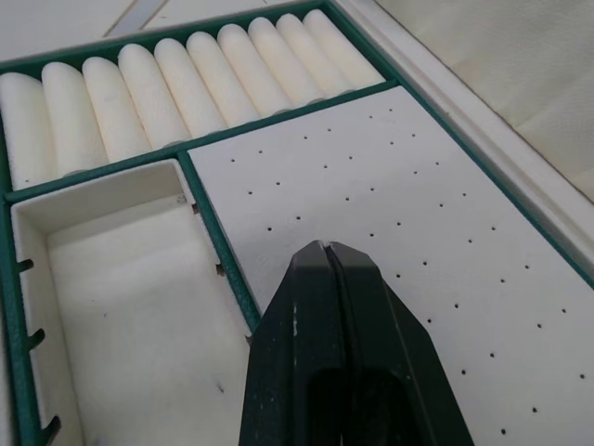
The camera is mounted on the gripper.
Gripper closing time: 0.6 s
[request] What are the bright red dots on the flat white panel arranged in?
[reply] The dots on the panel are dark, not bright red, and they are arranged in rows.
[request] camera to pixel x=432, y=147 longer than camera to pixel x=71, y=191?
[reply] Yes.
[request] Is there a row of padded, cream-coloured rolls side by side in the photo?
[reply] Yes, a row of cream-coloured rolls sits side by side near the top left.
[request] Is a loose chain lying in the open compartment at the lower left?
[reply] No, there isn't one.
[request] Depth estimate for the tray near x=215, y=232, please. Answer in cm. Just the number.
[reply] 10.2
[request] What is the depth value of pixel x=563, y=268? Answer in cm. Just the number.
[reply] 10.6
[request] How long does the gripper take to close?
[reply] The gripper takes 0.6 s to close.
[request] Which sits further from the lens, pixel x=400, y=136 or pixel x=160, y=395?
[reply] pixel x=400, y=136
